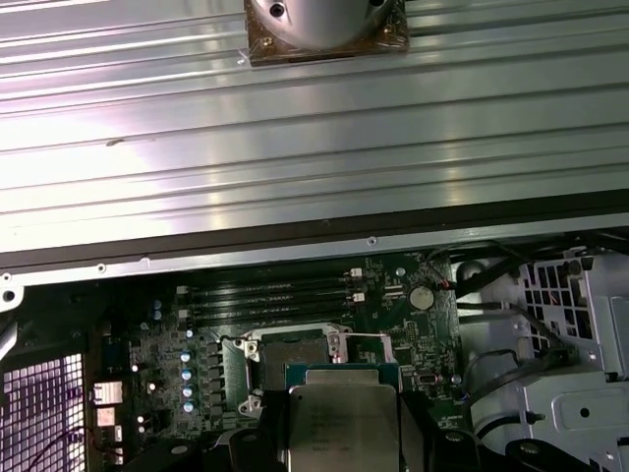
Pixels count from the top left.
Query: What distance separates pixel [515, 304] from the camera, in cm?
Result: Roughly 34.2 centimetres from the viewpoint.
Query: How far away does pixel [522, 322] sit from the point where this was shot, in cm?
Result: The depth is 34.0 centimetres.
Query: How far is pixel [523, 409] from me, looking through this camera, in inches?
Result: Depth: 9.8 inches.
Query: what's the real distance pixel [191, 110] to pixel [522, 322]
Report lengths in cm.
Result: Somewhere around 37.2 centimetres.
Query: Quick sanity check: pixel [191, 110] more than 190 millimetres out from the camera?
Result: yes
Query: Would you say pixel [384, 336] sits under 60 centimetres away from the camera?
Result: yes
